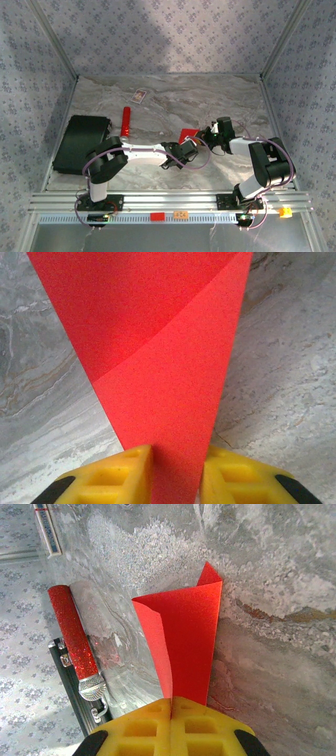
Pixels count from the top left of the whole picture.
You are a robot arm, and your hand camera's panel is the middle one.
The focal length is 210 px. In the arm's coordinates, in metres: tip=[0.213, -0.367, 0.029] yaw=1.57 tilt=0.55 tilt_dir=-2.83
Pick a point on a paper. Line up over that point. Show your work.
Paper: at (168, 356)
Going straight down, the gripper lands at: (173, 455)
Error right in the image: about -0.002 m
Error up in the image: about 0.045 m
Image right, in the arm's axes = (cos(yaw), sin(yaw)) = (cos(1.57), sin(1.57)) = (0.001, 1.000)
Image up, in the arm's axes = (-sin(yaw), cos(yaw)) = (-1.000, 0.001)
Move = error right * image right + error up * image up = -0.002 * (0.001, 1.000) + 0.045 * (-1.000, 0.001) = (-0.045, -0.002) m
Target = tip + move = (0.213, -0.367) + (-0.045, -0.002) = (0.168, -0.369) m
Length of the move = sqrt((-0.045)^2 + (-0.002)^2) = 0.045 m
Already lined up (within 0.02 m)? 0.045 >= 0.02, so no
